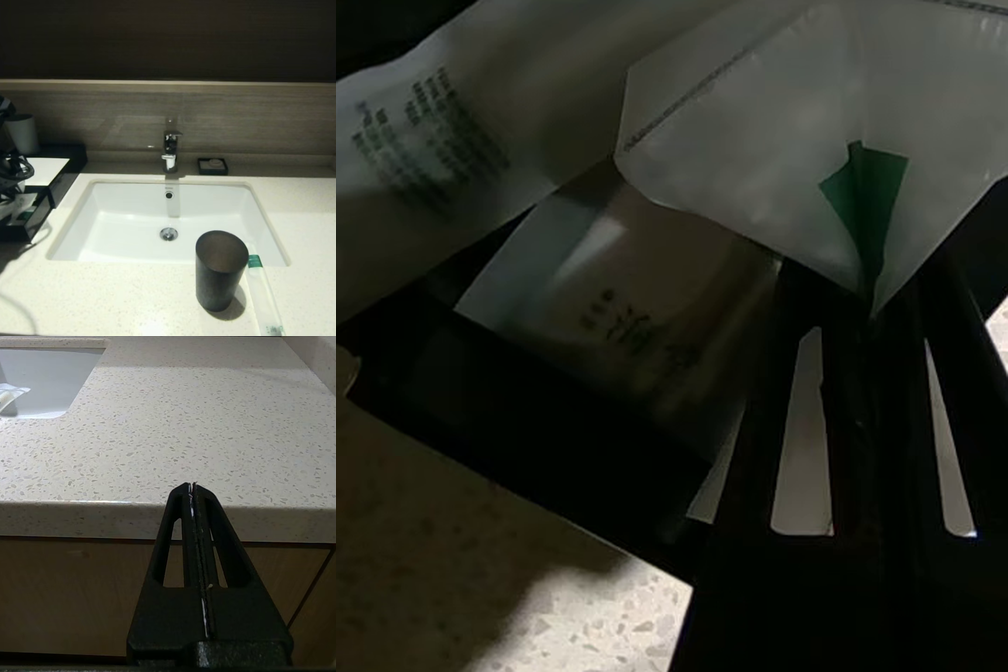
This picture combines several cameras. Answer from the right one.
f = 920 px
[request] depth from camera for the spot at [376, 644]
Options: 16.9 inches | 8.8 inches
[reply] 8.8 inches
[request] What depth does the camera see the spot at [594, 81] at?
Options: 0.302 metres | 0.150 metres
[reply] 0.150 metres
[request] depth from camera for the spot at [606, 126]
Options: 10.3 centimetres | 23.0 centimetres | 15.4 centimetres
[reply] 15.4 centimetres
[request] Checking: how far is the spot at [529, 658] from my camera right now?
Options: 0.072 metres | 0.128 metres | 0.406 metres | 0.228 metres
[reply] 0.228 metres
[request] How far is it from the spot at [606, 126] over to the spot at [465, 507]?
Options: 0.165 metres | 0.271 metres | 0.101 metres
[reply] 0.101 metres
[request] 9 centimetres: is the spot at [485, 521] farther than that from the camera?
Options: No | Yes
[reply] Yes
